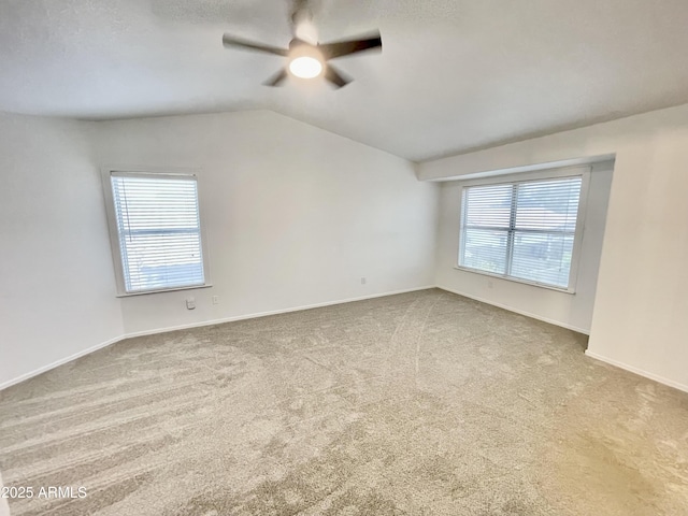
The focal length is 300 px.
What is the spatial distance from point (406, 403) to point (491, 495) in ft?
2.65

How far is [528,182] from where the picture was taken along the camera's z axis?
13.6 feet

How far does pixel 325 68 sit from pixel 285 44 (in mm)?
547

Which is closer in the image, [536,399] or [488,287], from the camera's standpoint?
[536,399]

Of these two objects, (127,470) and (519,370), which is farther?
(519,370)

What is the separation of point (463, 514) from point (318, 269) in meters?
3.46

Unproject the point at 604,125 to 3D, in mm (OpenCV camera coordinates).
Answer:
(2520, -1283, 2861)

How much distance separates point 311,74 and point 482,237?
391 cm

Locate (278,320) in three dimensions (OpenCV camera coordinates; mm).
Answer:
(-894, 865, 4070)

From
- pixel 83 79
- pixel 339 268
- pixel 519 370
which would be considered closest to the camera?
pixel 83 79

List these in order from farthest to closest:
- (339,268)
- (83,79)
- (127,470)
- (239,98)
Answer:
(339,268) > (239,98) > (83,79) > (127,470)

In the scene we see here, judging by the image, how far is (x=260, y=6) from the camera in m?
1.88

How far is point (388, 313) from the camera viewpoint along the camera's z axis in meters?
4.34

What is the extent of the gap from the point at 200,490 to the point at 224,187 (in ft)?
10.4

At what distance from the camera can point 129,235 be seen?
3420 millimetres

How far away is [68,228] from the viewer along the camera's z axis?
2.98 metres

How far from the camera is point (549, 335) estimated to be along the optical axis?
3.53 m

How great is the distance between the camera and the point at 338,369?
2822 millimetres

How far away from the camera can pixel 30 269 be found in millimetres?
2746

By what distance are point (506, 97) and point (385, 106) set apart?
1.22 meters

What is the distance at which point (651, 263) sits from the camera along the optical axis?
2.65 m

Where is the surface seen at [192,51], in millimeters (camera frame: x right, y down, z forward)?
(-1125, -1542, 2205)
